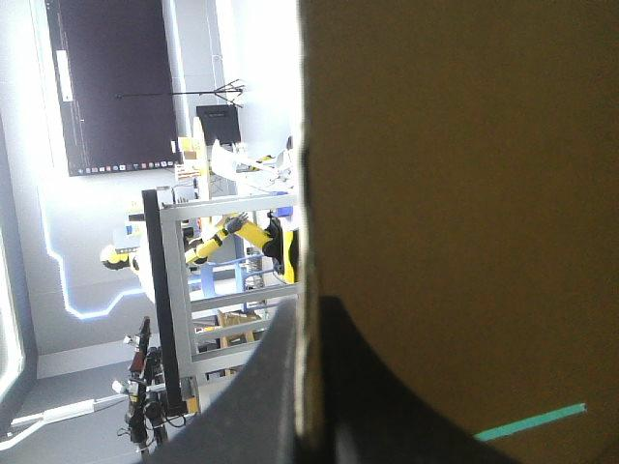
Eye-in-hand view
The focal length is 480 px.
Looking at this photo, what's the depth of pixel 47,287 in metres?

5.2

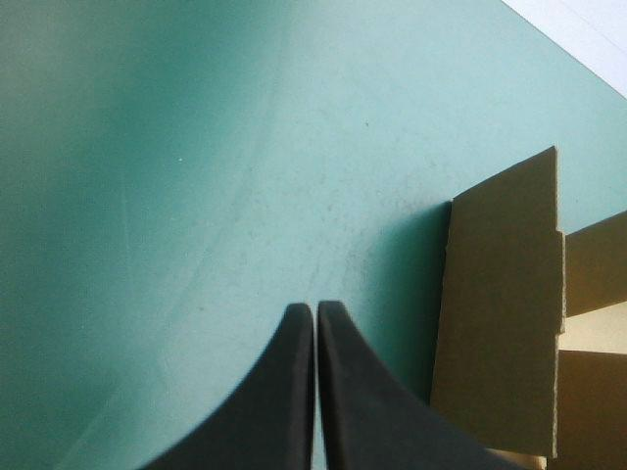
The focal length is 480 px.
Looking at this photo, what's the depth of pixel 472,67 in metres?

0.5

